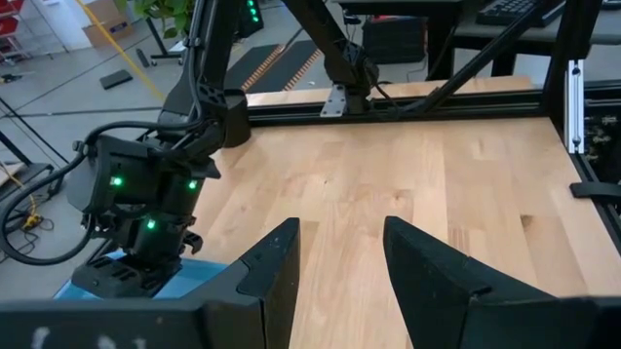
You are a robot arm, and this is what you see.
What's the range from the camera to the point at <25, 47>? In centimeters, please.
I'd estimate 567.0 centimeters.

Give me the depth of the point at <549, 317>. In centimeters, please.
About 4.0 centimeters.

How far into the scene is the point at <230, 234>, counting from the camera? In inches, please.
About 20.4 inches from the camera.

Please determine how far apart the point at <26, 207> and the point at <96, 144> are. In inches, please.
About 108.1 inches.

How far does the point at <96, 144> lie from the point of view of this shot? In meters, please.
Close to 0.300 meters.

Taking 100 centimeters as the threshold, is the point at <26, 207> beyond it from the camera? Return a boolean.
true

